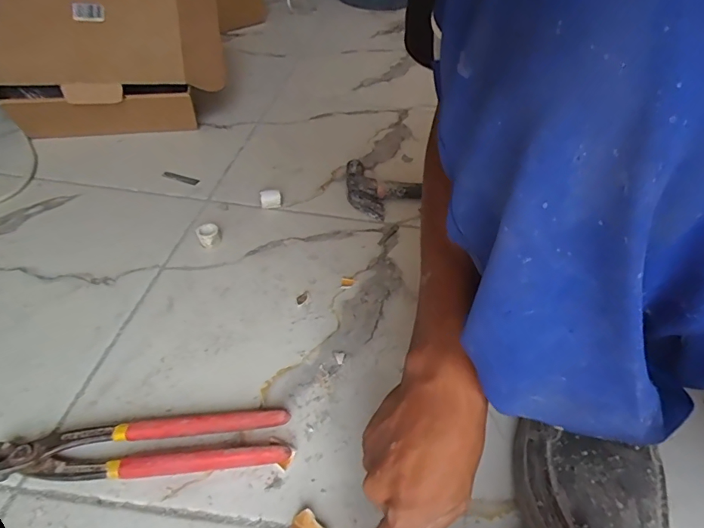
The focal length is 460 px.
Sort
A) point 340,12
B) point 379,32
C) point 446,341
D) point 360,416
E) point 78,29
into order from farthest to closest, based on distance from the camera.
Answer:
point 340,12, point 379,32, point 78,29, point 360,416, point 446,341

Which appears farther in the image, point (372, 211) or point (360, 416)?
point (372, 211)

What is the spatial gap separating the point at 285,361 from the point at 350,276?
5.49 inches

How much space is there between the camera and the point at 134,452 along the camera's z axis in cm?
37.2

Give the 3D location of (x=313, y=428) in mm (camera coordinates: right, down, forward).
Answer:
(-33, 145, 397)

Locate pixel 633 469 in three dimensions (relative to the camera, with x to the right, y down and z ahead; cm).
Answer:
(20.6, 15.0, 32.1)

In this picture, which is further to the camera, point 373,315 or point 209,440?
point 373,315

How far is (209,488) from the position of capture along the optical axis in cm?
35.5

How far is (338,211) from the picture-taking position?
64.5 centimetres

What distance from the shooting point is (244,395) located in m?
0.42

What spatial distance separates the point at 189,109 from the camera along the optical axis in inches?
29.00

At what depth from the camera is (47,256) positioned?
53.2cm

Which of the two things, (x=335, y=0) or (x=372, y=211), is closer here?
(x=372, y=211)

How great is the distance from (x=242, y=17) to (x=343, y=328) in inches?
42.97

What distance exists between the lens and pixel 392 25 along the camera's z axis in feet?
4.46

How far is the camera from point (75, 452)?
0.36m

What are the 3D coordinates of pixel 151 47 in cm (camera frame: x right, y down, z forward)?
(-32.8, -35.5, 77.2)

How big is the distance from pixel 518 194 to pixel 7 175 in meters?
0.75

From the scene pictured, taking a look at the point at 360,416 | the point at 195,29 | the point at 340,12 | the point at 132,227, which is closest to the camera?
the point at 360,416

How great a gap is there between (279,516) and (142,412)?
15.3 centimetres

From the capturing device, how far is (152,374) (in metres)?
0.43

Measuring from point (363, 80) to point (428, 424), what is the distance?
906 millimetres

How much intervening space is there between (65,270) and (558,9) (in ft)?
1.83
